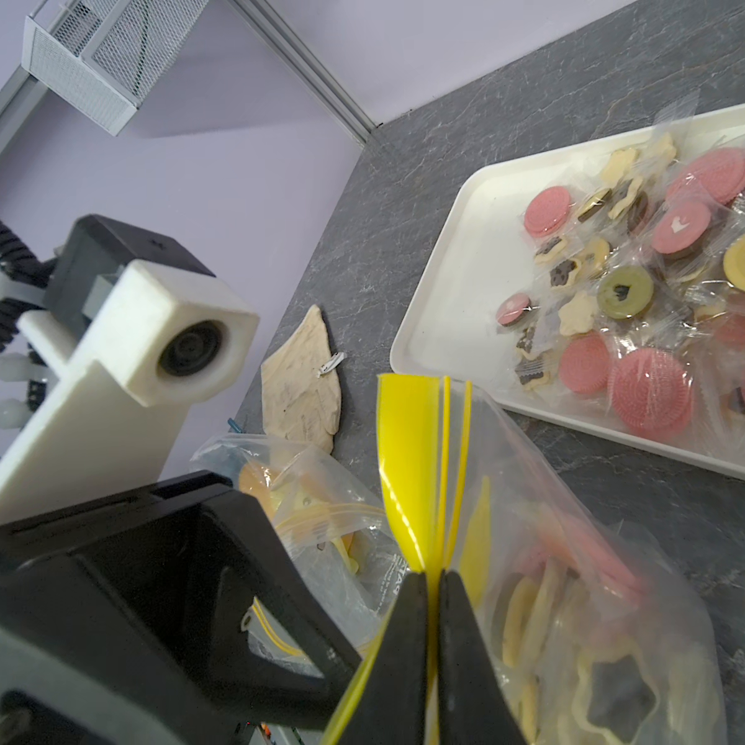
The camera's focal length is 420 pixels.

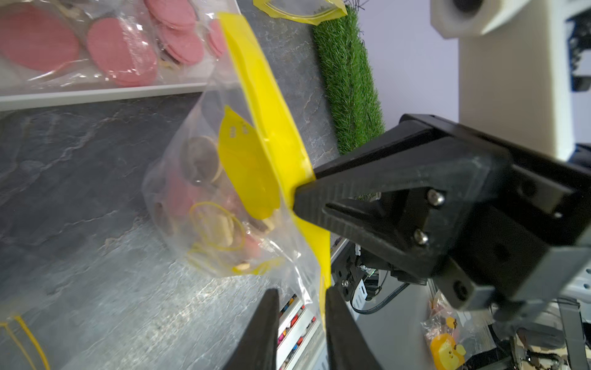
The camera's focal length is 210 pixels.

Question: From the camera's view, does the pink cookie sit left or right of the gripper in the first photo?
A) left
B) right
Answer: B)

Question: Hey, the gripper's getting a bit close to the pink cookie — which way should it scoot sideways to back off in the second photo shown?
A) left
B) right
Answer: B)

